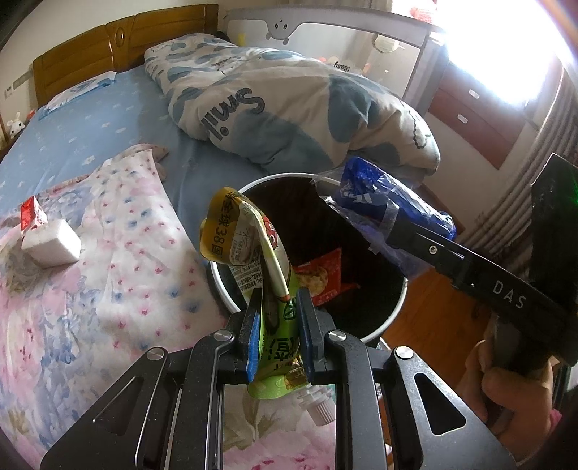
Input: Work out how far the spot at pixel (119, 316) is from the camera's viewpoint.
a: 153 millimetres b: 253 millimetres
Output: a
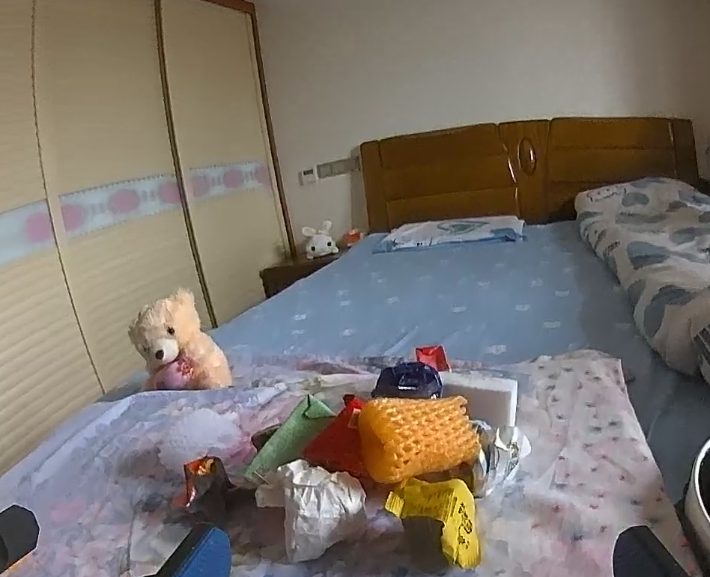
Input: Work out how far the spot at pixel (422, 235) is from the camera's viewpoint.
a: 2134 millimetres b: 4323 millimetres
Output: a
